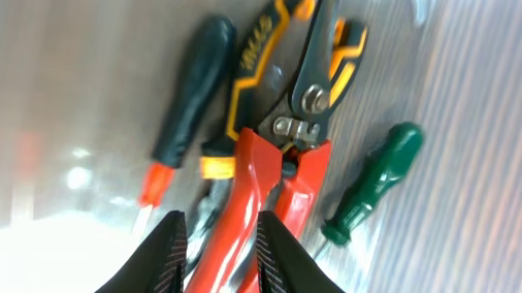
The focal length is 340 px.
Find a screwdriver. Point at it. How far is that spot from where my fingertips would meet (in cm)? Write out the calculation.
Where the fingertips would meet: pixel (221, 227), depth ≈ 9.5 cm
Screwdriver: pixel (390, 158), depth ≈ 16.5 cm
Forward = object depth - fingertip depth = 16.5 - 9.5 = 7.0 cm
Right of the fingertips ≈ 8.3 cm
Down from the fingertips ≈ -0.9 cm
Distance = sqrt(forward^2 + right^2 + down^2) = sqrt(7.0^2 + 8.3^2 + (-0.9)^2) = 10.9 cm
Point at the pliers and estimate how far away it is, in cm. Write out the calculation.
Position in the image: (282, 147)
Edge pixels: (228, 114), (331, 148)
Size in pixels = sqrt((331 - 228)^2 + (148 - 114)^2) = 108 px
Real size ≈ 5.2 cm
Depth = focal length * real size / size in pixels = 340 * 5.2 / 108 = 16.4 cm
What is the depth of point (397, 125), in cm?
17.1
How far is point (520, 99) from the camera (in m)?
0.189
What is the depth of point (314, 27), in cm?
14.4
